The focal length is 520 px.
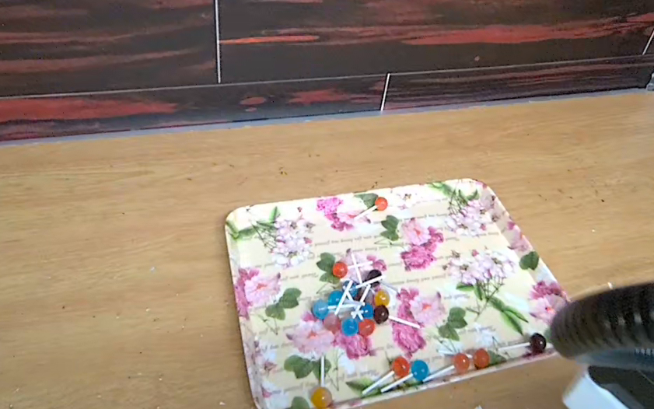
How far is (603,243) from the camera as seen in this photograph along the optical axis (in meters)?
0.557

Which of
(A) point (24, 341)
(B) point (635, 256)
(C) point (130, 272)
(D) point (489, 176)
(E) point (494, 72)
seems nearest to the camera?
(A) point (24, 341)

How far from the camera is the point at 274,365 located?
42.2cm

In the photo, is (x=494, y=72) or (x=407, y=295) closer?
(x=407, y=295)

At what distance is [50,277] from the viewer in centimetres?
46.1

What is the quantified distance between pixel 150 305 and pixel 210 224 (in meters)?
0.099

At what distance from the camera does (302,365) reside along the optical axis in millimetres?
423

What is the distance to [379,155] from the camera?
62.5 centimetres

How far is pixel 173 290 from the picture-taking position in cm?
46.4

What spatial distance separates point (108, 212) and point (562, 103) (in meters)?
0.624

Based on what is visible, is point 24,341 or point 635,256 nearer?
point 24,341

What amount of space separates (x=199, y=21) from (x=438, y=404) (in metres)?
0.425

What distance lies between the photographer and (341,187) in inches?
22.71

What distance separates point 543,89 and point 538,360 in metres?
0.464

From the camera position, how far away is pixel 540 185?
61.4 centimetres

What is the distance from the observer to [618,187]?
0.626 meters

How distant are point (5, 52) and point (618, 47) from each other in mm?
806

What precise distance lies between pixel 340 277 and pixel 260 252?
7.8cm

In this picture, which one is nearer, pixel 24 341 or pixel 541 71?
pixel 24 341

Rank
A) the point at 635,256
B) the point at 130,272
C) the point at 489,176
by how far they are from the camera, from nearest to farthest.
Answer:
the point at 130,272 < the point at 635,256 < the point at 489,176

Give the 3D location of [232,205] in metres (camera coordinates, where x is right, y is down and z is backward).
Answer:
(-0.095, 0.000, -0.539)

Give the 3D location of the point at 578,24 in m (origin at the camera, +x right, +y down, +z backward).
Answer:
(0.359, -0.240, -0.718)

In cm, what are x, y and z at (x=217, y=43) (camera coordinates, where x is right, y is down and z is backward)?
(-12.2, -17.1, -58.1)
